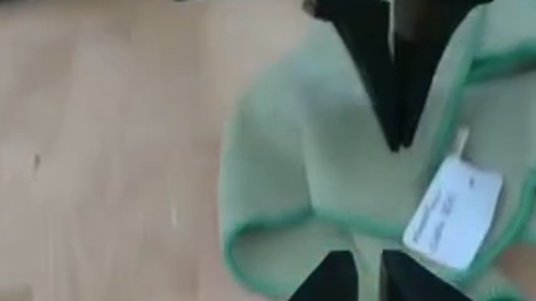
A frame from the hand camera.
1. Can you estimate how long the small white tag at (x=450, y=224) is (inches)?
1.8 in
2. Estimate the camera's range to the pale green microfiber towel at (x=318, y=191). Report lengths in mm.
287 mm
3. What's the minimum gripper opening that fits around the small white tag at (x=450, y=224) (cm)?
3.3 cm
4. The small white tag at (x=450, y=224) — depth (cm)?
27.7 cm
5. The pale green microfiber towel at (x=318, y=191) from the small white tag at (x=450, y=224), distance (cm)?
6.3 cm
